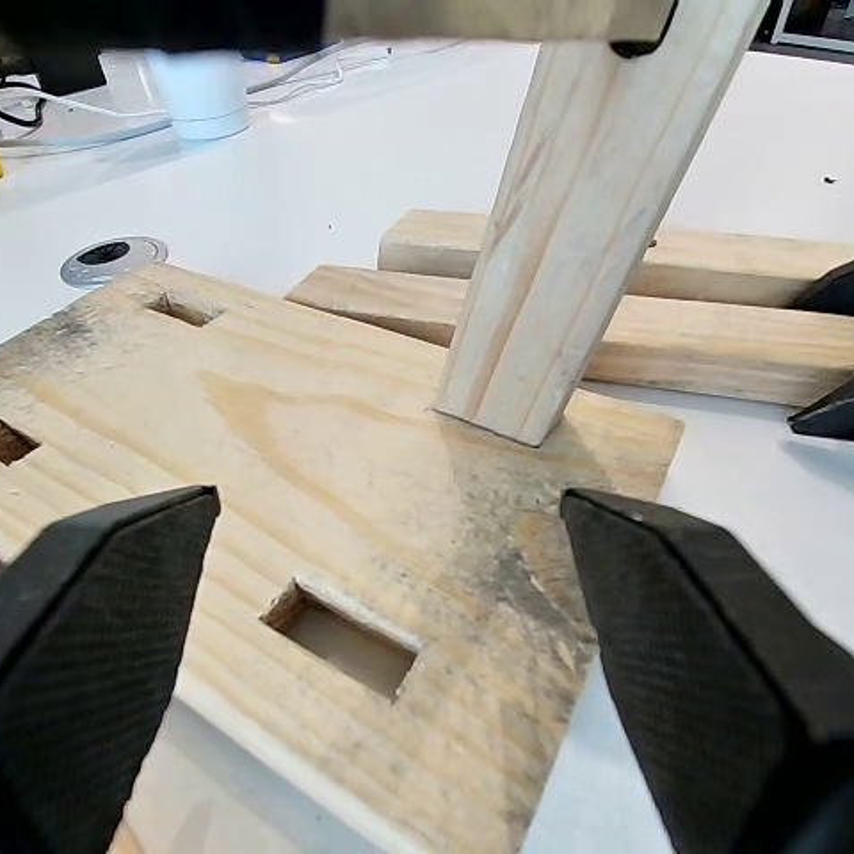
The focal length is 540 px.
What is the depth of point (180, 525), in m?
0.08
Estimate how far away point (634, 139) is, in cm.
11.1
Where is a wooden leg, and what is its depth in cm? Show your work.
Position in the image: (611, 128)
Endpoints: (509, 159), (653, 230)
Apparent size = sqrt((653 - 509)**2 + (230 - 159)**2) = 161 px
Real size ~ 3.6 cm
Distance = focal length * real size / apparent size = 540 * 3.6 / 161 = 12.1 cm
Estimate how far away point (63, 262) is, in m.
0.33
